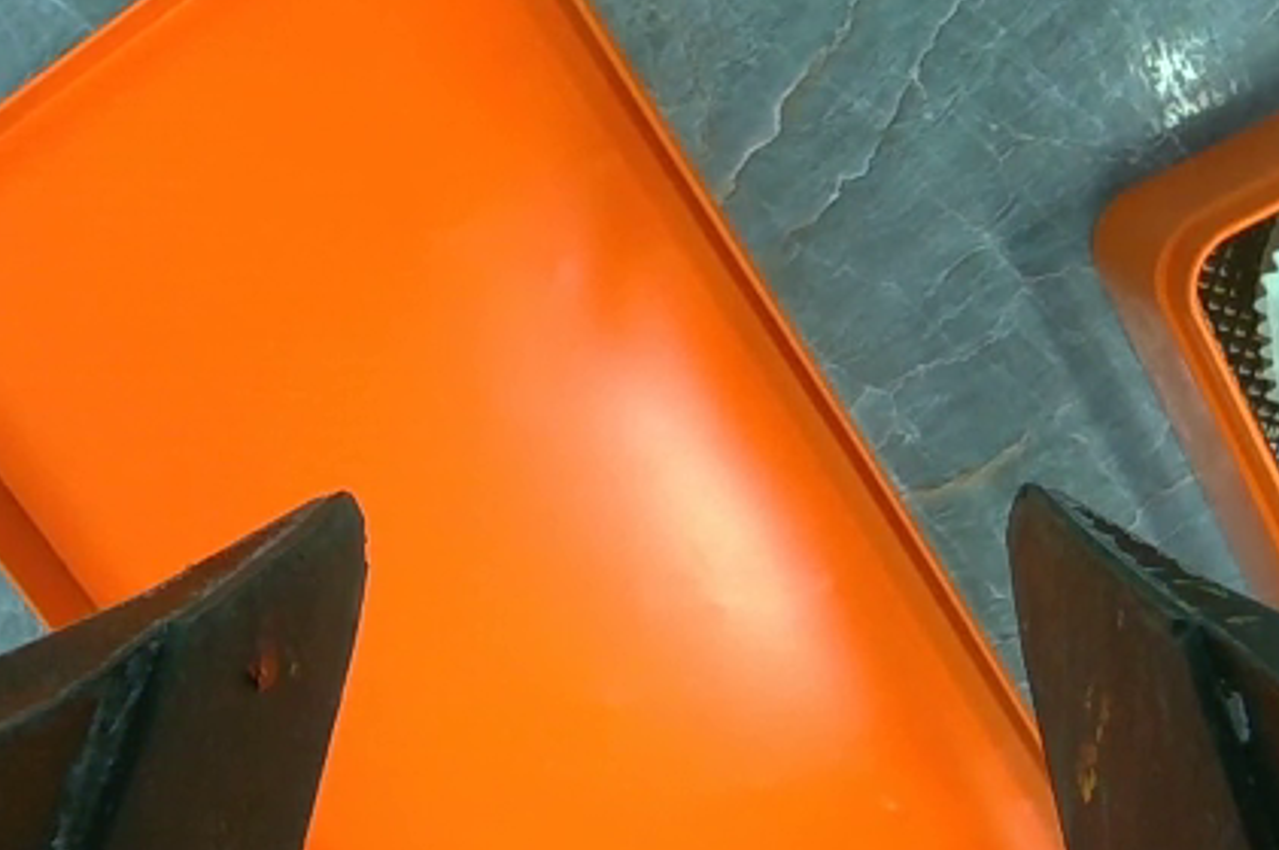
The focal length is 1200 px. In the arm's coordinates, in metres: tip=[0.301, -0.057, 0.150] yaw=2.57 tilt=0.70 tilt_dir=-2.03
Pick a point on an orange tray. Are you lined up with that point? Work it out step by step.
Orange tray: at (685, 812)
Where the gripper would land if lowered straight down: (746, 340)
Offset right in the picture ≈ -0.015 m
Offset up in the picture ≈ -0.128 m
Picture right, in the arm's axes = (cos(yaw), sin(yaw)) = (cos(2.57), sin(2.57)) = (-0.841, 0.541)
Picture up, in the arm's axes = (-sin(yaw), cos(yaw)) = (-0.541, -0.841)
Move = offset right · picture right + offset up · picture up = -0.015 · (-0.841, 0.541) + (-0.128) · (-0.541, -0.841) = (0.082, 0.100) m
Goal = tip + move = (0.301, -0.057) + (0.082, 0.100) = (0.383, 0.043) m
Length of the move = √(0.082² + 0.100²) = 0.129 m
Lined up (within 0.02 m)? 0.129 ≥ 0.02, so no
